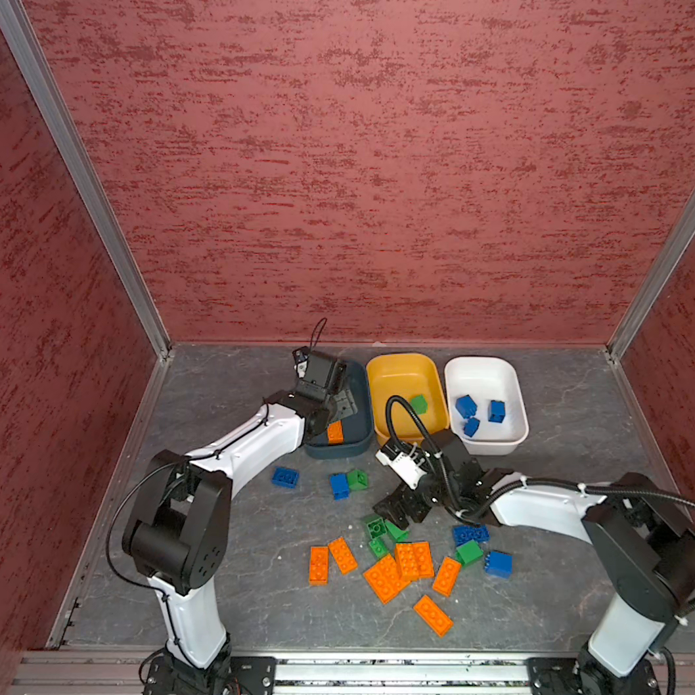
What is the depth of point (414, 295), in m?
1.142
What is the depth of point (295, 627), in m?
0.819
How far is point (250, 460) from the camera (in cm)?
57.1
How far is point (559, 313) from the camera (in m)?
1.187
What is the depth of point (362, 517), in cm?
94.1
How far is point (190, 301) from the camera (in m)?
1.178
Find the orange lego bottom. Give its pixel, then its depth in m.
(437, 619), 0.818 m
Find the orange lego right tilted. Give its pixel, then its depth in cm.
(447, 576), 86.6 cm
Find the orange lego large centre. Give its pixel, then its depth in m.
(385, 579), 0.863 m
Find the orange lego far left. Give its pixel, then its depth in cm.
(318, 570), 86.5 cm
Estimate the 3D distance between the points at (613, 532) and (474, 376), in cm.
67.6
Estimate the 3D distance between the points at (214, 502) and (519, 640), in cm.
60.8
